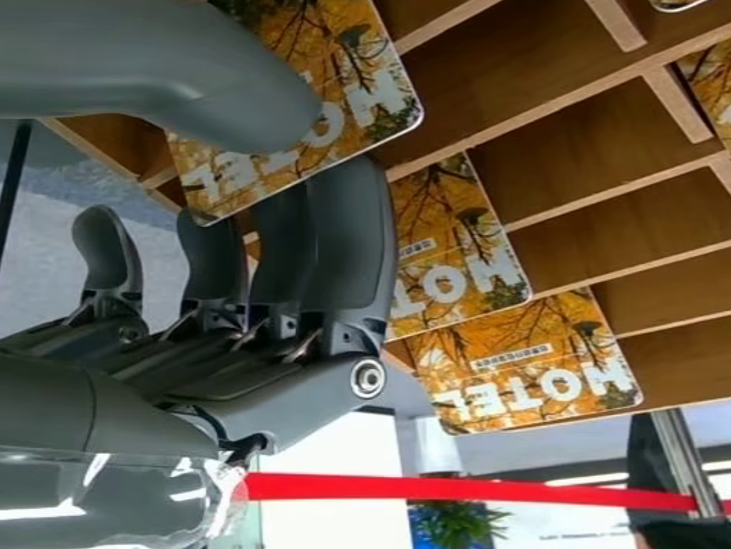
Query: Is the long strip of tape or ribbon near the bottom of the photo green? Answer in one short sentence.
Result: No, the strip is red.
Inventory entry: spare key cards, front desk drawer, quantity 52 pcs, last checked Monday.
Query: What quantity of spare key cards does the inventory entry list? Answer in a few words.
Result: 52 pcs
Query: Need the farther of the card seen at (357,68) and pixel (690,299) from the camera.
Result: Pixel (690,299).
Query: What distance separates pixel (554,202) from the card seen at (357,68) (centimeters)?
Result: 6.1 centimeters.
Query: So how far is pixel (452,257) from pixel (581,386) (centimeters)?
Result: 6.2 centimeters.
Query: Please tell me the depth of pixel (554,202) as seen from the camera. [centimeters]
Result: 15.1 centimeters.
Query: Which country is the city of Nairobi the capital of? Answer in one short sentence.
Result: Nairobi is the capital of Kenya.
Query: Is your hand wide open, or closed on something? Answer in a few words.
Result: Closed on a card
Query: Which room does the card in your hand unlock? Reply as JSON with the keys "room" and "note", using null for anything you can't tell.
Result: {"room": null, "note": "The photo doesn't show which room, if any, the card unlocks."}
